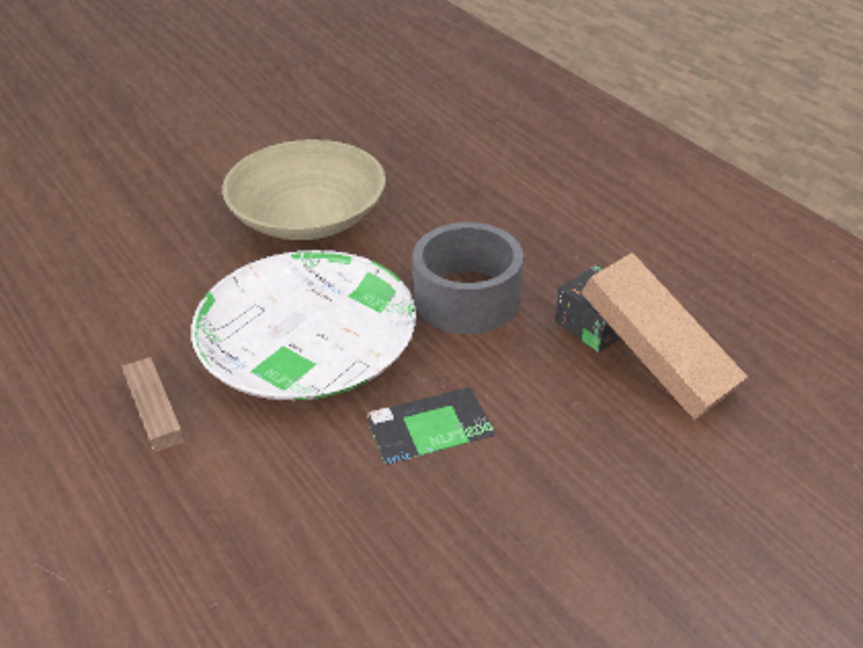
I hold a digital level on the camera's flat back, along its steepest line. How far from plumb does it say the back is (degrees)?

41 degrees

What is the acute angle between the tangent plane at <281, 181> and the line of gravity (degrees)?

51 degrees

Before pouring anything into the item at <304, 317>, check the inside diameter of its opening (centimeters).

17.6 cm

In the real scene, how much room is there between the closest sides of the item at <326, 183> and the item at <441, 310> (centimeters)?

7.3 cm

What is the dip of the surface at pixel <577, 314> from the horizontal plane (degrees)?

89 degrees

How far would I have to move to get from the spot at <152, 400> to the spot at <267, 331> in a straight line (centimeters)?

11.6 cm

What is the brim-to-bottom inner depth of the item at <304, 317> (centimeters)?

1.7 cm

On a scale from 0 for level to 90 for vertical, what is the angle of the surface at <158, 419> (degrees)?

1 degree

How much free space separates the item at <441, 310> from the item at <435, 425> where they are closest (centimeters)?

6.4 cm

